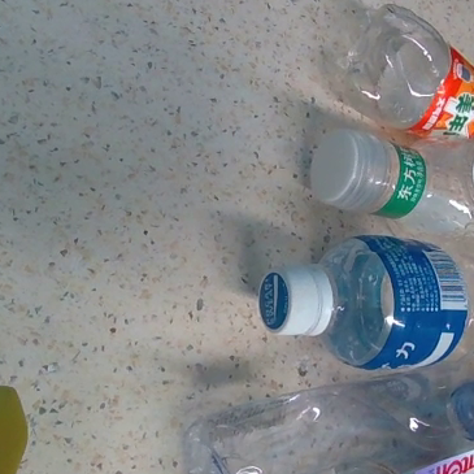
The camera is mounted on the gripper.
In the photo, the blue-labelled bottle near 390,304 is found to the right of the gripper.
In the pointing direction, the distance still to close between the jaws and the blue-labelled bottle near 390,304 is 11.0 centimeters.
